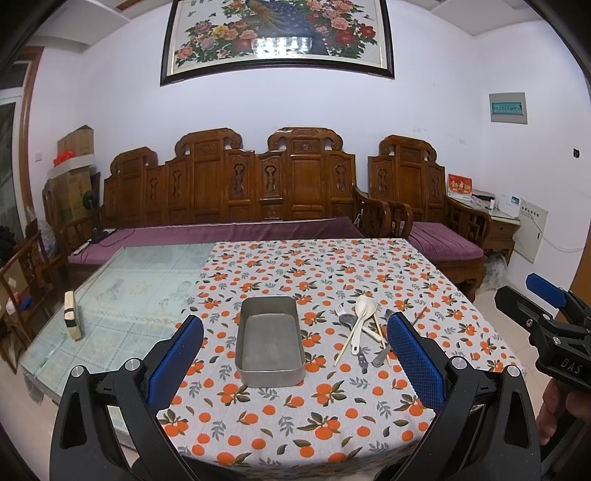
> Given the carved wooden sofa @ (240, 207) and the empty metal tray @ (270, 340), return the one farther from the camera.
I'd go with the carved wooden sofa.
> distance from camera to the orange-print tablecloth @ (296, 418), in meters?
0.297 m.
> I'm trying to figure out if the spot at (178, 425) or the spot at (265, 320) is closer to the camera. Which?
It looks like the spot at (178, 425) is nearer.
